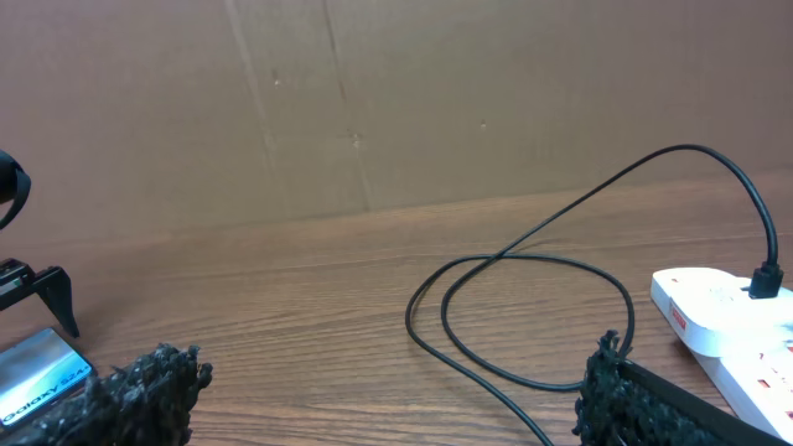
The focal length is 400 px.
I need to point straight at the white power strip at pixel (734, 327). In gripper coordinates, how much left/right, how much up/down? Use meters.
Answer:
Shift 0.214 m right and 0.094 m down.
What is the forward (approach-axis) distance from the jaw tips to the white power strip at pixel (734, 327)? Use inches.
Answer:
Around 5.1 in to go.
